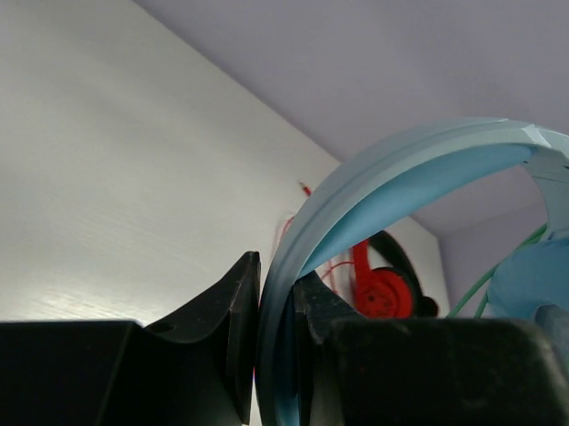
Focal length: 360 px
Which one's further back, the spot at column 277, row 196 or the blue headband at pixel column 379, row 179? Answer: The spot at column 277, row 196 is the farther one.
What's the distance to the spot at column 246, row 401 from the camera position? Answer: Around 9.5 cm.
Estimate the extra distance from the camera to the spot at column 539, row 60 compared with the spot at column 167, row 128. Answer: The spot at column 539, row 60 sits 7.3 cm further back.
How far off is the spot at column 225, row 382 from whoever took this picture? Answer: It's roughly 6.6 cm from the lens.
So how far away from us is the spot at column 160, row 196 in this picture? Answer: Roughly 38.3 cm from the viewpoint.
